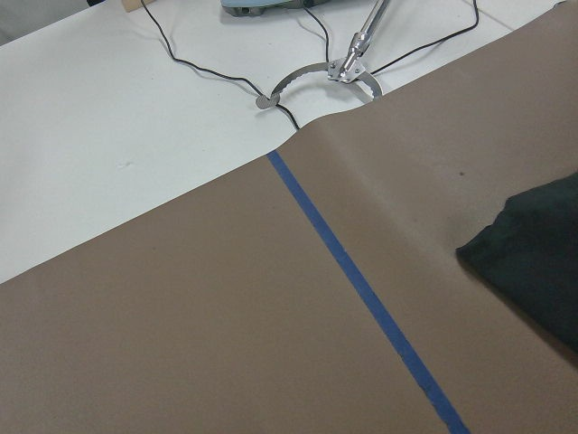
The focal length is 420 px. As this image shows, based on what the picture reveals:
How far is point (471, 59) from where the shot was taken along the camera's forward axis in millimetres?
413

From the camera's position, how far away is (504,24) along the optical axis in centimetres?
59.9

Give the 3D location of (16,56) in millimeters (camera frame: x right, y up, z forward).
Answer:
(-516, 308, 790)

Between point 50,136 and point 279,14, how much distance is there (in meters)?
0.42

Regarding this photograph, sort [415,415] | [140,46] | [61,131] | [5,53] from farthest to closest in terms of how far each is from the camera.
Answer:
[5,53], [140,46], [61,131], [415,415]

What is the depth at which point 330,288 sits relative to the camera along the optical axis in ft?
1.00

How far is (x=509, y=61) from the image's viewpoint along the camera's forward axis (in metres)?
0.40

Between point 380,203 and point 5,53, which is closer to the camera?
point 380,203

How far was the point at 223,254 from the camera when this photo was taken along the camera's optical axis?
339 mm

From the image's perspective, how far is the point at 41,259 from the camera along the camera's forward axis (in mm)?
504

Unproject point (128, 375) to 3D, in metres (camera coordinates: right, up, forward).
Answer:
(-0.114, -0.111, 0.297)

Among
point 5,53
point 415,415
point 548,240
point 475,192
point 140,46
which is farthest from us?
point 5,53

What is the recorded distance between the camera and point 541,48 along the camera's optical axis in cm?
40.4

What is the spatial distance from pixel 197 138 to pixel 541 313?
1.490ft

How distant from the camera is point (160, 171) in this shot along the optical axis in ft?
1.81

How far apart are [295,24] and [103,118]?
340 mm

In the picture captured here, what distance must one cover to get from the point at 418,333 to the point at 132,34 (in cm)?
73.5

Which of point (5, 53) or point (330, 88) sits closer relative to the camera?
point (330, 88)

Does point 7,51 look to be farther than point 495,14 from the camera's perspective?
Yes

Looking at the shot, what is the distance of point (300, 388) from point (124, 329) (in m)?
0.14

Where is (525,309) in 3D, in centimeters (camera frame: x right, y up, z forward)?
(15.3, -5.8, 27.1)

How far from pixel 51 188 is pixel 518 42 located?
588mm

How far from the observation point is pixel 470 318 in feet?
0.90
